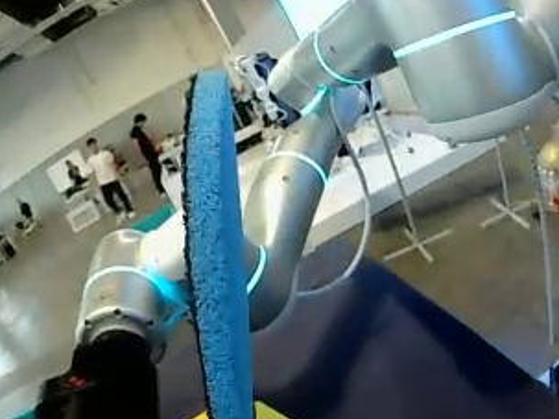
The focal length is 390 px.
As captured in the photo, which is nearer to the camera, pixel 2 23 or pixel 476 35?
pixel 476 35

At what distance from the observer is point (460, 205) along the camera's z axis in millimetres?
2493

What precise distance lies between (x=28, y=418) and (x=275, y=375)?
0.55 metres

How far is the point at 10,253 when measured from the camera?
6.94m

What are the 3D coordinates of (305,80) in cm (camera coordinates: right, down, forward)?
(3.6, -17.2, 50.0)

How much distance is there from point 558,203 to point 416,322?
192.9cm

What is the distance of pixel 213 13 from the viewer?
676.8cm

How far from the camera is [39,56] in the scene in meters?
6.78

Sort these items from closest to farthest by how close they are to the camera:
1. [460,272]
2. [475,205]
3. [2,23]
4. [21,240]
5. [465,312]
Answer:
[465,312] → [460,272] → [475,205] → [2,23] → [21,240]

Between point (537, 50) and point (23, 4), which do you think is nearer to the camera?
point (537, 50)

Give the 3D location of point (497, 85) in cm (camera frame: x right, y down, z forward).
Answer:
(16.7, -9.8, 25.7)

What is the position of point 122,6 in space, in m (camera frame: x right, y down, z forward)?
(-3.194, -4.441, 7.057)

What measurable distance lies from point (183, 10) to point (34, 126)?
404.7cm

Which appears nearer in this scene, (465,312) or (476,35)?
(476,35)

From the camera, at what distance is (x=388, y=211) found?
9.430 feet

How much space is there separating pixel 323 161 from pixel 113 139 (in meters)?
7.92

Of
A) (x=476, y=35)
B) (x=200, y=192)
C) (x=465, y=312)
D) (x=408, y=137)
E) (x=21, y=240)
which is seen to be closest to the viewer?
(x=200, y=192)

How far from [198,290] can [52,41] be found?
29.716 feet

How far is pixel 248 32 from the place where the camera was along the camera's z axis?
698.5cm

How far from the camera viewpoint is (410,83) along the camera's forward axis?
0.32 metres

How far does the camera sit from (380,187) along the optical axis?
2.84 metres

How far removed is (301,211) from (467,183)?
8.657 ft

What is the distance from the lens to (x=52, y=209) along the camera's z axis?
7.39m
